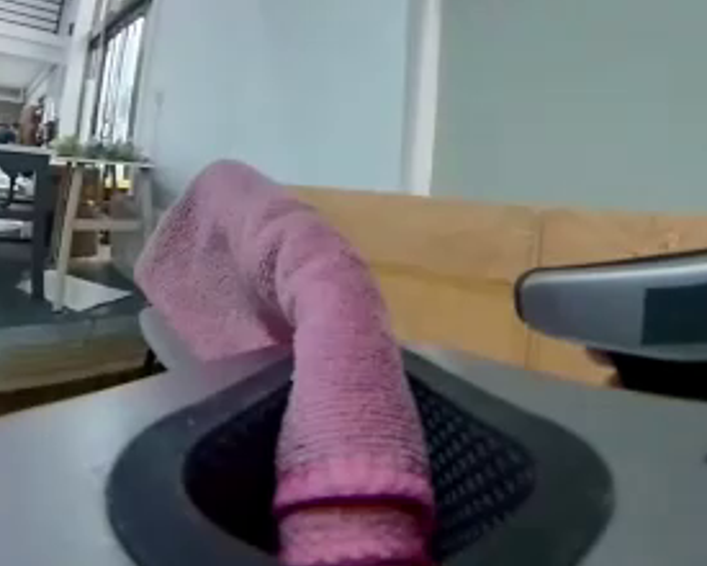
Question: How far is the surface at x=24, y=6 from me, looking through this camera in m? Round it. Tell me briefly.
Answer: About 3.5 meters.

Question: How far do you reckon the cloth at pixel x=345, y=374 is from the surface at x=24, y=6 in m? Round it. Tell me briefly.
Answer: Close to 7.0 meters.

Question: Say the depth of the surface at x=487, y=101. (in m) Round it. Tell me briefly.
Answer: Roughly 1.1 meters.

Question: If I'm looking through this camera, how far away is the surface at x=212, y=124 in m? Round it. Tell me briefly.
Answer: Looks like 1.8 meters.

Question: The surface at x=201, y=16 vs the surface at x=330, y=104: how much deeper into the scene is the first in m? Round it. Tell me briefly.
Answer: It's 0.5 meters farther away.

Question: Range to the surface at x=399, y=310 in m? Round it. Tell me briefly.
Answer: Around 1.2 meters.

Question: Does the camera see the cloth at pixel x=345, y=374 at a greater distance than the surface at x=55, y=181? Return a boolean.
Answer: false

